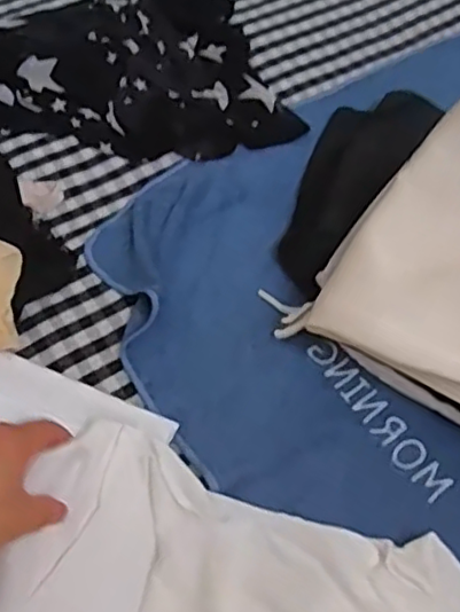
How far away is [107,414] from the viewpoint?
555 mm

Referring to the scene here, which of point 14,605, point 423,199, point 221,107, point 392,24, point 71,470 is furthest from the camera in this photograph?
point 392,24

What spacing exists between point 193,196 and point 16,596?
0.389m

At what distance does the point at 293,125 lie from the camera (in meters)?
0.759

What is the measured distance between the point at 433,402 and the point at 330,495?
0.116m

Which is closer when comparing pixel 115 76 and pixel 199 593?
pixel 199 593

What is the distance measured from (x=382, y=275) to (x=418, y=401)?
0.109 meters

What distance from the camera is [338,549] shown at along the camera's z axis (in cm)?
52.2

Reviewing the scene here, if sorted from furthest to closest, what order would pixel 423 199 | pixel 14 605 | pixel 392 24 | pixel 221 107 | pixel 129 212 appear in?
pixel 392 24, pixel 221 107, pixel 129 212, pixel 423 199, pixel 14 605

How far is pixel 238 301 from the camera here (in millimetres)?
649

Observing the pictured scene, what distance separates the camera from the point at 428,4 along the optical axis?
895 mm

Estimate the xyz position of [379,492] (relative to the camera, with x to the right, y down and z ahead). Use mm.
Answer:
(116, 144, 569)

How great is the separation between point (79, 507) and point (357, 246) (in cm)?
30.8

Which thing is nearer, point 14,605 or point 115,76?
point 14,605

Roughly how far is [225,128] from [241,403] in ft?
1.024

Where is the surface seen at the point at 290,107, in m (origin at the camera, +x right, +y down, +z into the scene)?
(0.069, -0.225, 0.773)

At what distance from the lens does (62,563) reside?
0.489m

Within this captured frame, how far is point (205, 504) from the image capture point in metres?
0.536

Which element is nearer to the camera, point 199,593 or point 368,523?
point 199,593

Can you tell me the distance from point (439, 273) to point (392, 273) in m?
0.037

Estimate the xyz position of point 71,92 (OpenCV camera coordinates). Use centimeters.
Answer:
(-17.6, -23.8, 74.8)

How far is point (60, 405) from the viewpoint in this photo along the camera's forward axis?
548mm

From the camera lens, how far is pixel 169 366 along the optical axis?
61.4cm
